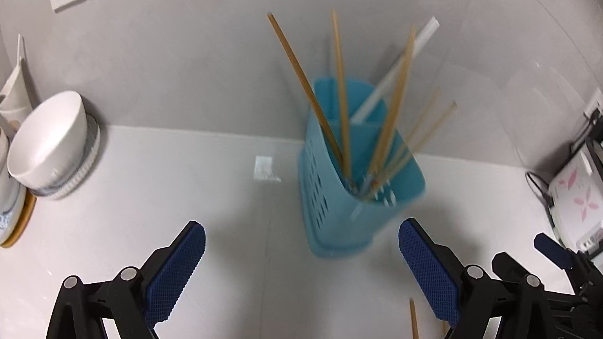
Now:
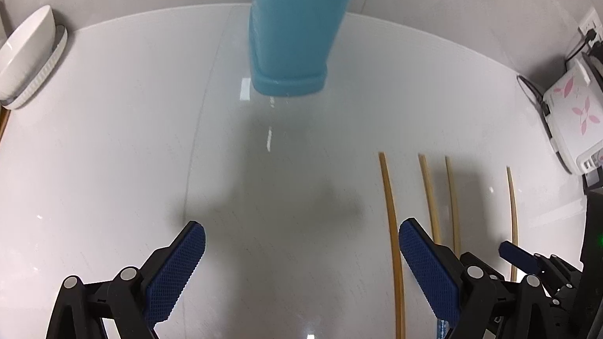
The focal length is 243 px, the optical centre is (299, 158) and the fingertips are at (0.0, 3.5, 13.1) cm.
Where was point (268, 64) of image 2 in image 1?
[326, 237]
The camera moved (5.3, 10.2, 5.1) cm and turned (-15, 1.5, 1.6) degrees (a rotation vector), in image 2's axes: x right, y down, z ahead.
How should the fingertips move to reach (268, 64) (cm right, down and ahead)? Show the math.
Match in image 1: (326, 237)
Lens distortion: too large to triangulate
Depth ≈ 20.5 cm
Right of the camera ≈ -2.8 cm
Down from the camera ≈ -8.5 cm
From the fingertips = (right, down, depth) - fingertips = (-2.8, -8.5, 20.5) - (0.0, 3.5, 13.1) = (-2.8, -12.0, 7.4) cm
Would closing now pinch that exact spot? no
